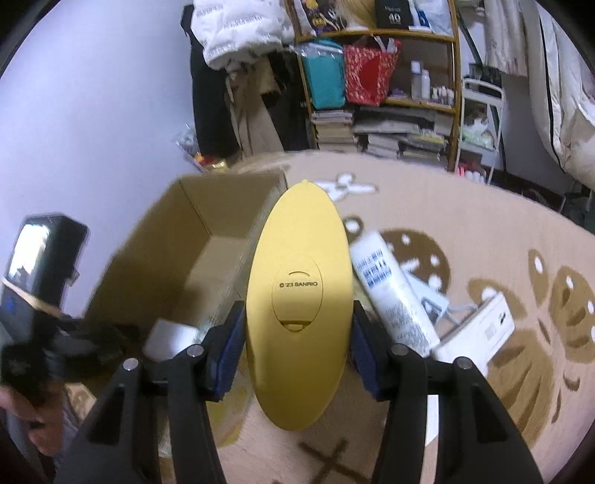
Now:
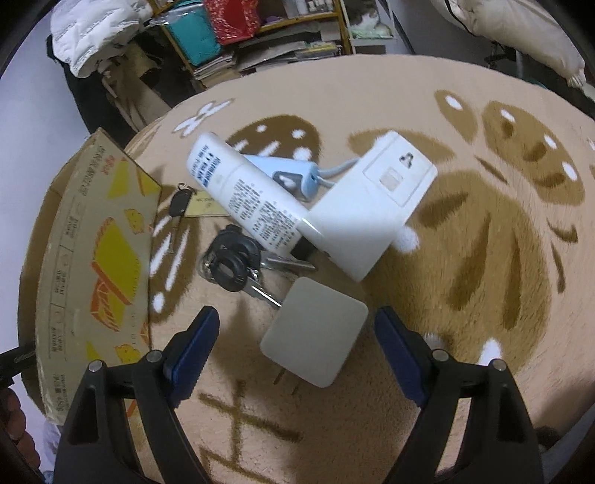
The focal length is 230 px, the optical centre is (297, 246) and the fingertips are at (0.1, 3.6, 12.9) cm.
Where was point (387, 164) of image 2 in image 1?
[491, 319]
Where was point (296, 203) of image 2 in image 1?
[433, 330]
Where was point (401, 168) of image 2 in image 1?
[497, 324]
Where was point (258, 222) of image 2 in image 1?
[404, 334]
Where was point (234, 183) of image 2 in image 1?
[398, 298]
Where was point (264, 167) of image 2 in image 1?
[416, 290]
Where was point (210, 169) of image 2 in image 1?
[380, 275]
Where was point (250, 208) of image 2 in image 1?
[402, 322]
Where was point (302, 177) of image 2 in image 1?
[441, 310]
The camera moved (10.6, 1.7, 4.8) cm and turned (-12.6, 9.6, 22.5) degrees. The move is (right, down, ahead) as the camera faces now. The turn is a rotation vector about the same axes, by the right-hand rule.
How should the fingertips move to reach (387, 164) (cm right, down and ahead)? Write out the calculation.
Same point in image 1: (491, 319)
Lens distortion: too large to triangulate
Depth ≈ 14.1 cm
Right of the camera ≈ 6.1 cm
Down from the camera ≈ -5.6 cm
From the fingertips = (right, down, depth) − fingertips = (6.1, -5.6, 14.1) − (0.1, 3.6, 12.9) = (6.0, -9.2, 1.2) cm
If I closed now, would that point be between the fingertips? no
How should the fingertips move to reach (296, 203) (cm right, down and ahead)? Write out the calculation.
Same point in image 1: (433, 330)
Lens distortion: too large to triangulate
Depth ≈ 15.0 cm
Right of the camera = (x − centre x) × depth ÷ focal length = (296 − 297) × 15.0 ÷ 230 = -0.1 cm
Down from the camera = (y − centre y) × depth ÷ focal length = (203 − 246) × 15.0 ÷ 230 = -2.8 cm
From the fingertips = (right, down, depth) − fingertips = (-0.1, -2.8, 15.0) − (0.1, 3.6, 12.9) = (-0.2, -6.4, 2.1) cm
If I closed now, would that point be between the fingertips? no
